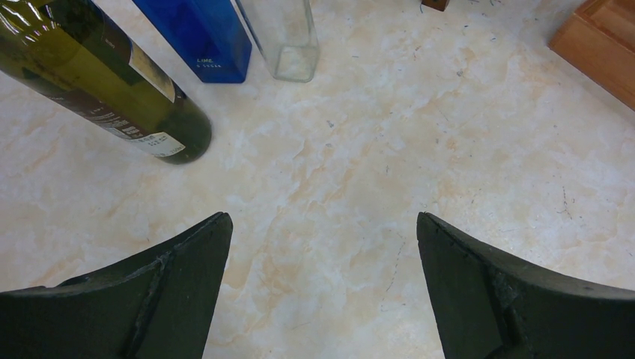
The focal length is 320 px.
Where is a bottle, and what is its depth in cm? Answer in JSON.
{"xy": [69, 54], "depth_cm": 20.9}
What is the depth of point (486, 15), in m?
0.374
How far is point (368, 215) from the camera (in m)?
0.329
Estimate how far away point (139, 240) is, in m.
0.356
